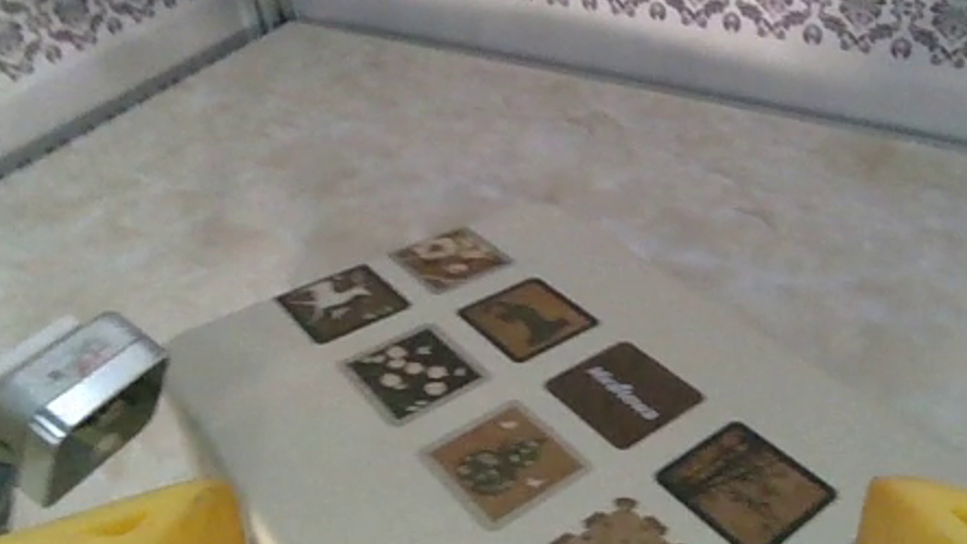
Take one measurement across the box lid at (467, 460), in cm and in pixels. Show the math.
True span ≈ 23.0 cm
Edge pixels: (201, 460), (957, 460)
Apparent span = 957 - 201 = 756 px
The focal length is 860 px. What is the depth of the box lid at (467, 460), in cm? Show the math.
Distance = focal length · true span / apparent span = 860 · 23.0 / 756 = 26.2 cm
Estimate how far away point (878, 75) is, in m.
0.588
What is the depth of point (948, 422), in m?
0.372
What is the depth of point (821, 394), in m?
0.284
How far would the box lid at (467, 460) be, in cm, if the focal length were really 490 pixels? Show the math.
Distance = focal length · true span / apparent span = 490 · 23.0 / 756 = 14.9 cm
